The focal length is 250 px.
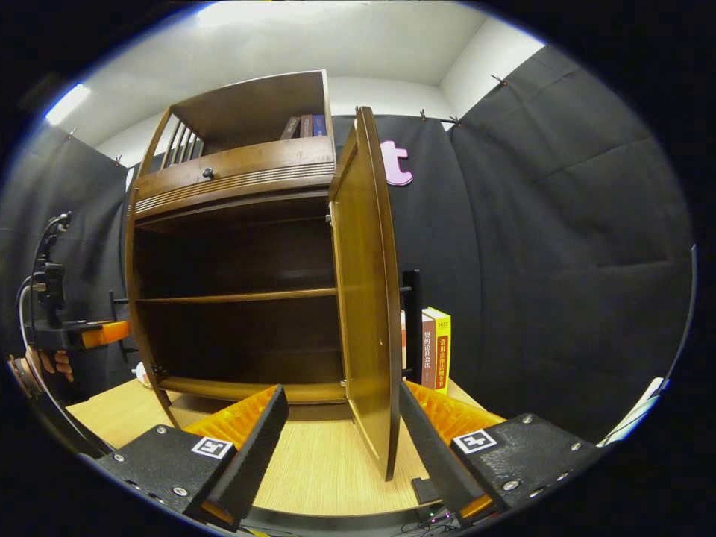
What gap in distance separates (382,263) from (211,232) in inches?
29.83

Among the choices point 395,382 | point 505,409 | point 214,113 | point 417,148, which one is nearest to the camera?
point 395,382

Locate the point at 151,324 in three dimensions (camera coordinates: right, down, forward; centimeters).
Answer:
(-59.5, 18.0, 47.9)

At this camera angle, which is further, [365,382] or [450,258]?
[450,258]

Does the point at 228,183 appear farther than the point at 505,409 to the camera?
No

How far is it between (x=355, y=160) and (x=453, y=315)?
0.971 metres

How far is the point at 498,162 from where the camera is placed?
0.863 meters

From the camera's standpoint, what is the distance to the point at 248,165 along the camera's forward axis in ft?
1.536

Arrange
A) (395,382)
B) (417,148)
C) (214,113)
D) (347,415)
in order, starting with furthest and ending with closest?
(417,148), (214,113), (347,415), (395,382)

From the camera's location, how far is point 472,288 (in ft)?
3.407

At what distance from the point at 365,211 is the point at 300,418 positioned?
1.983 feet

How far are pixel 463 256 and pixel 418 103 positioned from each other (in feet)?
4.228

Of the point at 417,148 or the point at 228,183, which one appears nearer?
the point at 228,183

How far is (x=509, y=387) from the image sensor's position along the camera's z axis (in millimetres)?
774

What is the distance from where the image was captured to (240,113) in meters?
0.711

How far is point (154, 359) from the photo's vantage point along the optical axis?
0.449 meters

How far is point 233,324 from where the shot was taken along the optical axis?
79.4cm

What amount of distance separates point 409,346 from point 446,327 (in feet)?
1.166

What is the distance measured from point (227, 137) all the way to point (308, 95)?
480 millimetres

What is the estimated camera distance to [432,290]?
104.0cm

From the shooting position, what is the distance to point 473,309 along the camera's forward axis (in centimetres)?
102.9

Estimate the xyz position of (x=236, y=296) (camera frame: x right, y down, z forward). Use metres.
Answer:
(-0.262, 0.068, 0.467)

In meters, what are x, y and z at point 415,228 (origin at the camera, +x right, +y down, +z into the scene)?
(0.267, -0.207, 1.059)
